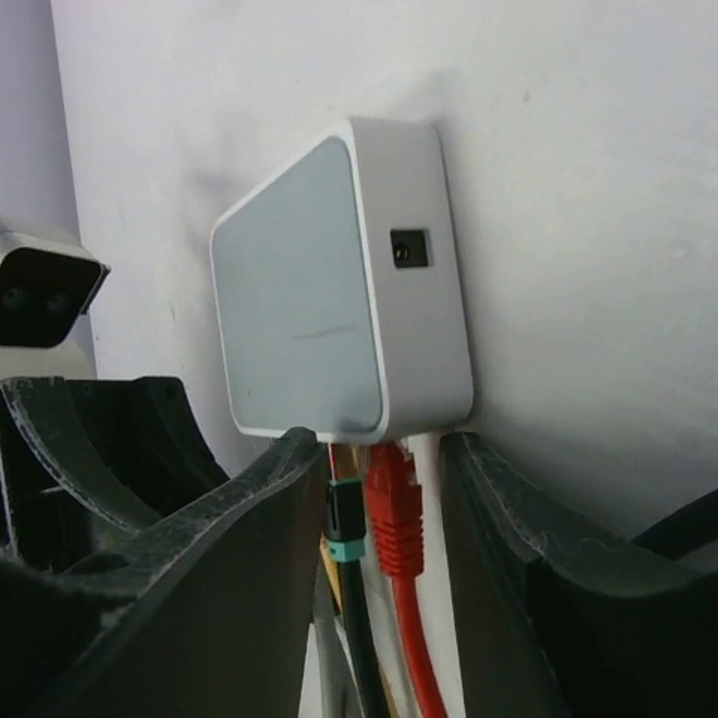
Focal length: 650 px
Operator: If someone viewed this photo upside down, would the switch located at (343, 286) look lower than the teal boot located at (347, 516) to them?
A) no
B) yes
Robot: B) yes
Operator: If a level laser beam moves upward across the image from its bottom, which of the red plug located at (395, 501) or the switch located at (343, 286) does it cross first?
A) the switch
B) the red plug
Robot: B) the red plug
